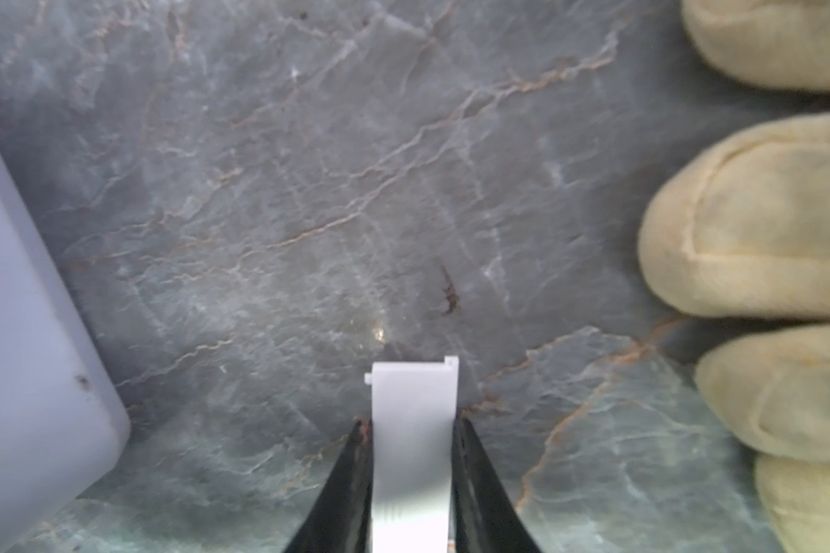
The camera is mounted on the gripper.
Should the TCP slide left or right to align with the cream work glove? right
how much do i slide the jaws over and up or down so they're lined up on the thin white plastic strip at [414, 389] right by 0.0 inches; up by 0.6 inches
What distance along the pointing axis separates the jaws from the thin white plastic strip? 0.2 inches
